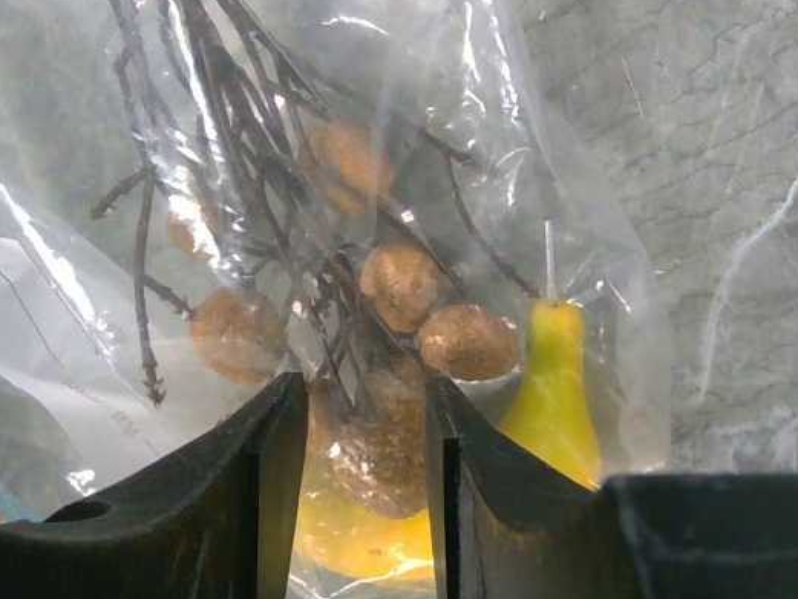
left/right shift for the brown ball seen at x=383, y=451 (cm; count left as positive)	-0.4
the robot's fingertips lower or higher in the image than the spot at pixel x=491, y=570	higher
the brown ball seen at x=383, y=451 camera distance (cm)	16.1
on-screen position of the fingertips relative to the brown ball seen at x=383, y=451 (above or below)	above
